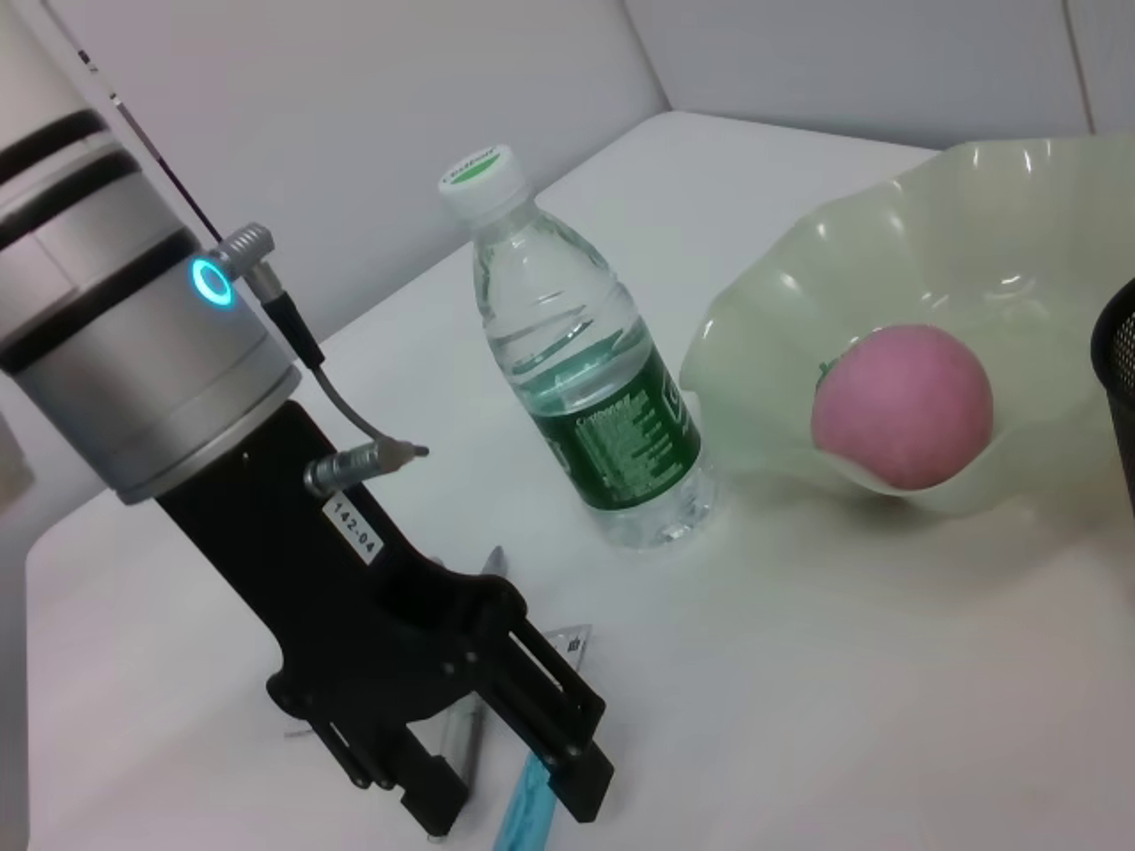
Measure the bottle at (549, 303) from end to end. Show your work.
True size ~ 17.9 cm
Endpoints: (471, 155), (673, 537)
Size in pixels = sqrt((673 - 471)**2 + (537 - 155)**2) = 432 px
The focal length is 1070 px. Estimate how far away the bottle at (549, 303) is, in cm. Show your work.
Depth = focal length * true size / size in pixels = 1070 * 17.9 / 432 = 44.3 cm
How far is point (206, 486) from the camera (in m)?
0.29
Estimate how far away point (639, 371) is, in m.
0.42
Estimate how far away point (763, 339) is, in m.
0.48
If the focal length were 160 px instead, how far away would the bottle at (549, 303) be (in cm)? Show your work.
Depth = focal length * true size / size in pixels = 160 * 17.9 / 432 = 6.6 cm
